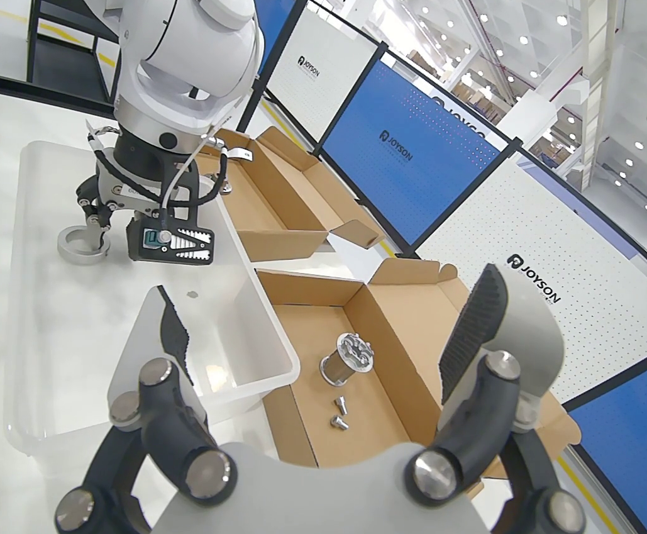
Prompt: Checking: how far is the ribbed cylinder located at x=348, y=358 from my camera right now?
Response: Around 36.8 centimeters.

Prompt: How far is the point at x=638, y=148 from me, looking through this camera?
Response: Maybe 438.3 centimeters.

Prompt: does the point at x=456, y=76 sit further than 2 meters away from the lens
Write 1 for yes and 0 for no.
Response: 1

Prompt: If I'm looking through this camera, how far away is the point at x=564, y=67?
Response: Roughly 379.4 centimeters from the viewpoint.

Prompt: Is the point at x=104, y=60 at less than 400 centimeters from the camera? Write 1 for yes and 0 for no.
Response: 1

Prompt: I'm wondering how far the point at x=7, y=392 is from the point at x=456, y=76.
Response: Best guess: 667.0 centimeters.

